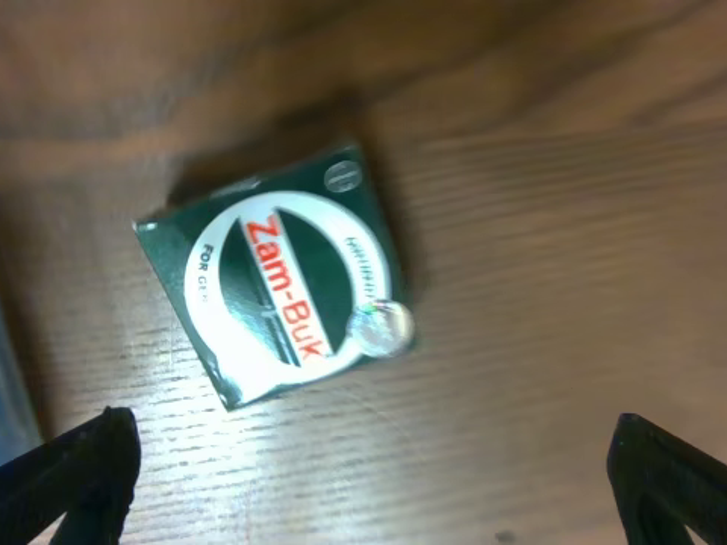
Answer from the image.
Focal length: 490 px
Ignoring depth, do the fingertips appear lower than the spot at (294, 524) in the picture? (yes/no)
No
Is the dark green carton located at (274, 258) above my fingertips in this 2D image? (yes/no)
Yes
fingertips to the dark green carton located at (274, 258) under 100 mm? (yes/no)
Yes
